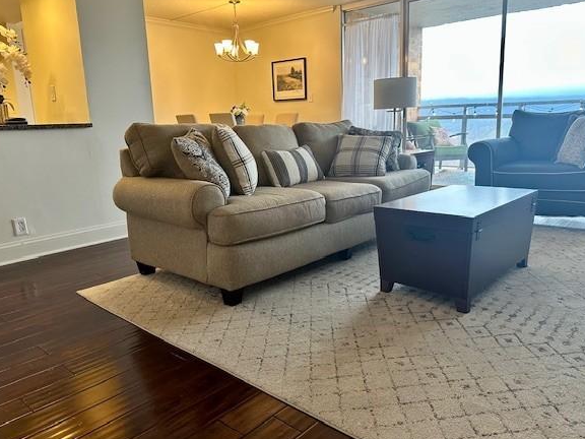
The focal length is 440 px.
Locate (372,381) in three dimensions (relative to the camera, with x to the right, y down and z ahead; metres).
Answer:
(0.29, 0.58, 1.56)

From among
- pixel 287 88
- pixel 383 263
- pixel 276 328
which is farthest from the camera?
pixel 287 88

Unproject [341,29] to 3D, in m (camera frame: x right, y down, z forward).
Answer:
(0.69, -2.64, 6.05)

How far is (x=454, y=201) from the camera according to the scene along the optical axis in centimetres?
237

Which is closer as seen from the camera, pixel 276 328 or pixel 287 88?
pixel 276 328

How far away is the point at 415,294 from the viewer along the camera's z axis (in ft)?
7.66

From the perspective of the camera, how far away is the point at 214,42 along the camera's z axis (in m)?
7.37

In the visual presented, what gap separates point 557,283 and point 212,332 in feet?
6.20

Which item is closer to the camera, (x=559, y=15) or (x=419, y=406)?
(x=419, y=406)

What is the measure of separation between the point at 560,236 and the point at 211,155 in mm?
2728

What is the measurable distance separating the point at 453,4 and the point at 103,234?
486 centimetres

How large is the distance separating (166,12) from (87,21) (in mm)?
2862

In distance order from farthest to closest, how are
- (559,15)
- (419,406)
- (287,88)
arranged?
(287,88), (559,15), (419,406)

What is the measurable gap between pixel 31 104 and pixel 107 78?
6.19ft

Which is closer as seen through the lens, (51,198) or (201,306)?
(201,306)

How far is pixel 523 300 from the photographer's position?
219 cm

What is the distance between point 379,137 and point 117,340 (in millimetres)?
2476

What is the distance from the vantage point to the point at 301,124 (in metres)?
3.67

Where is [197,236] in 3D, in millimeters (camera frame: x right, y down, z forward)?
(-505, 89, 2345)

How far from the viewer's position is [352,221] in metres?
2.92

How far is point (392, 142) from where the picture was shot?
358 centimetres

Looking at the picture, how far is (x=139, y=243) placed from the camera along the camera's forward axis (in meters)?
2.75

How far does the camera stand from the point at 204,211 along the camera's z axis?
222cm
